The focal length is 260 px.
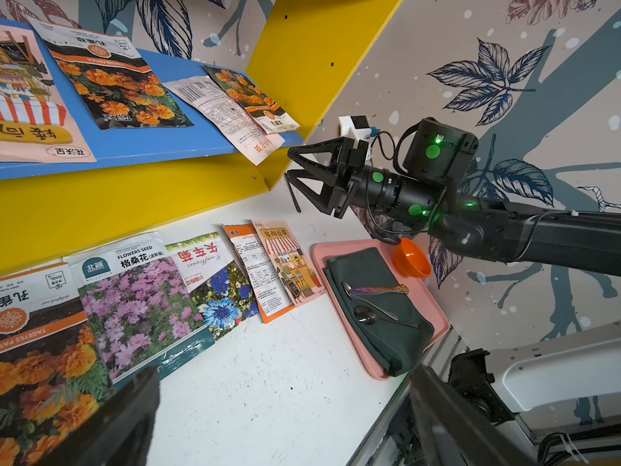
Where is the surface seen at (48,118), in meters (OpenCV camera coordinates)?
(-0.234, -0.096, 0.209)

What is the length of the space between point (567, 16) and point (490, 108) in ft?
0.576

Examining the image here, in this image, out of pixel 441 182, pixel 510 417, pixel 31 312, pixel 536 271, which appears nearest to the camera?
pixel 31 312

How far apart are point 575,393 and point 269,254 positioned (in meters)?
0.424

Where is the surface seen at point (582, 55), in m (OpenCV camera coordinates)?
(0.518, -0.320, 0.552)

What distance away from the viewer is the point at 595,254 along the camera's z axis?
0.292m

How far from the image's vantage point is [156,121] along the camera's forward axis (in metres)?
0.290

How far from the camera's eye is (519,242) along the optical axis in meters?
0.307

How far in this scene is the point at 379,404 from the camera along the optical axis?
455mm

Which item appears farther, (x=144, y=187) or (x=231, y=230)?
(x=231, y=230)

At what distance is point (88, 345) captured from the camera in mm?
254

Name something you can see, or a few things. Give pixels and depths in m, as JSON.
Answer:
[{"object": "seed bag", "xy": [228, 116], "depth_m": 0.386}]

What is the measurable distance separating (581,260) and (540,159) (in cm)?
41.8

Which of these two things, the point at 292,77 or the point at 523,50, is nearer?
the point at 292,77

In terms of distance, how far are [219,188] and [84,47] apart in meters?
0.263

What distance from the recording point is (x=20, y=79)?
21.2 centimetres

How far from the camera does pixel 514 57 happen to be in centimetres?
60.8

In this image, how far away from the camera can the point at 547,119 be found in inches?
23.39
